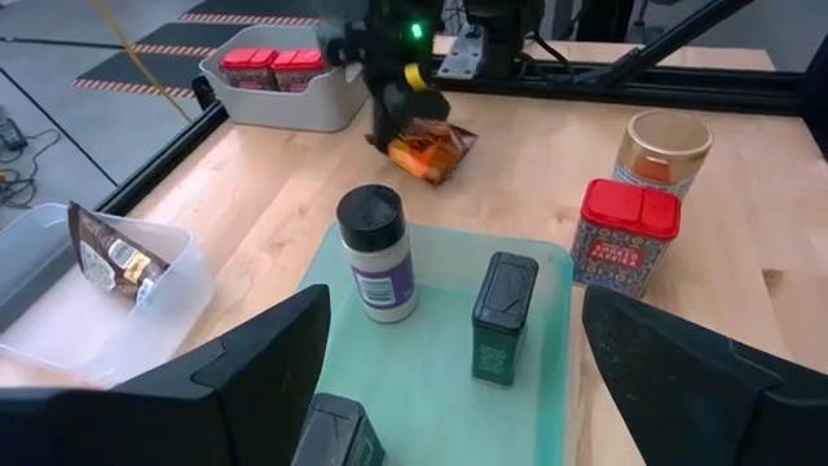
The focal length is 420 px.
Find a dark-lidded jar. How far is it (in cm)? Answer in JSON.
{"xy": [369, 209], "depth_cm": 27.6}
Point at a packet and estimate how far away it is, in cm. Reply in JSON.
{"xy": [122, 267], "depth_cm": 35.3}
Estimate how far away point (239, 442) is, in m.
0.065
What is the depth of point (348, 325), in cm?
34.8
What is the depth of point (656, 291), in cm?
34.5
